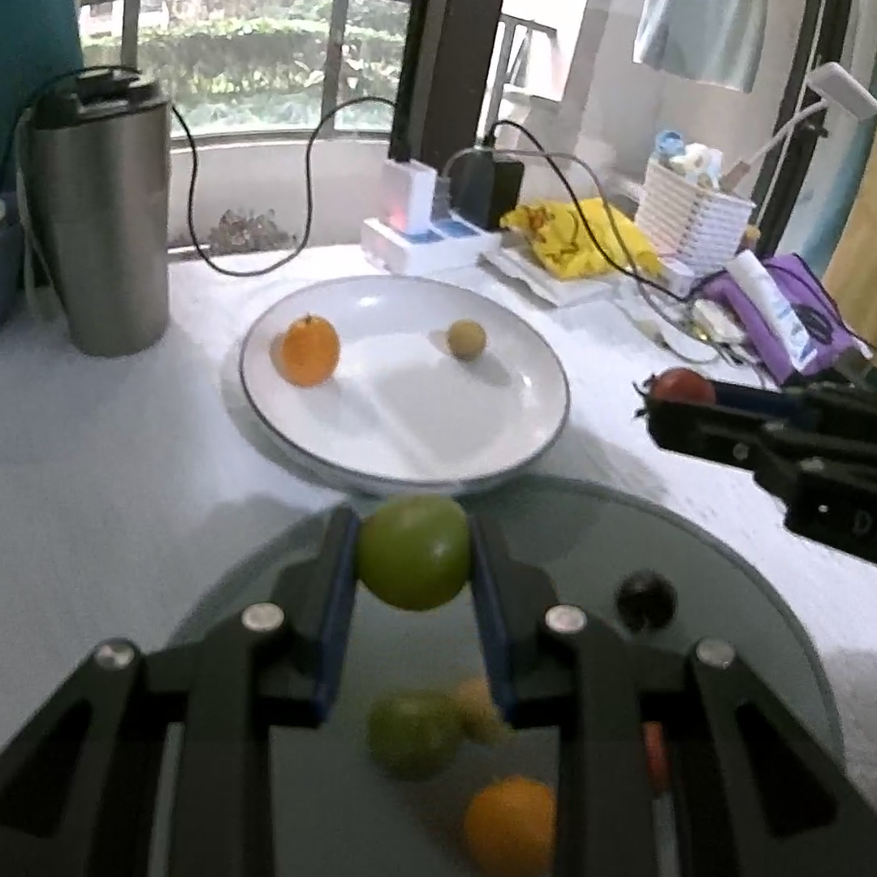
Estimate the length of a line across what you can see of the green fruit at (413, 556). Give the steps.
True size ~ 2.7 cm
Opposite edges: (413, 496), (413, 611)
Size in pixels = 611 - 496 = 115 px
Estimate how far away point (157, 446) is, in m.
0.228
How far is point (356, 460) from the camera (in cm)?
23.7
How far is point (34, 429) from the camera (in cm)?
21.5
